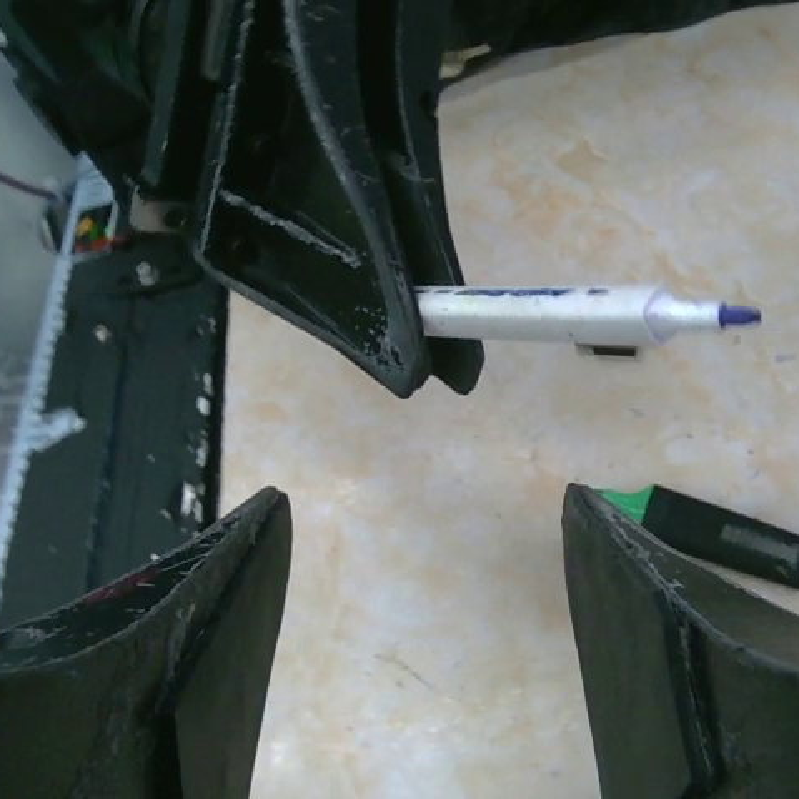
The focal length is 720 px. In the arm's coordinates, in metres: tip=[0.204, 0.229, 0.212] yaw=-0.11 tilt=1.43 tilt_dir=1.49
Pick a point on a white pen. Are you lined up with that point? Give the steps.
White pen: pixel (621, 317)
Where the gripper would land if it went straight down: (521, 690)
Offset right in the image ≈ 0.043 m
Offset up in the image ≈ 0.030 m
Image right, in the arm's axes = (cos(yaw), sin(yaw)) = (cos(-0.11), sin(-0.11)) = (0.994, -0.110)
Image up, in the arm's axes = (-sin(yaw), cos(yaw)) = (0.110, 0.994)
Move = offset right × image right + offset up × image up = 0.043 × (0.994, -0.110) + 0.030 × (0.110, 0.994) = (0.046, 0.025) m
Target = tip + move = (0.204, 0.229) + (0.046, 0.025) = (0.250, 0.254) m
Length of the move = √(0.046² + 0.025²) = 0.052 m
Lined up (within 0.02 m)? 0.052 ≥ 0.02, so no
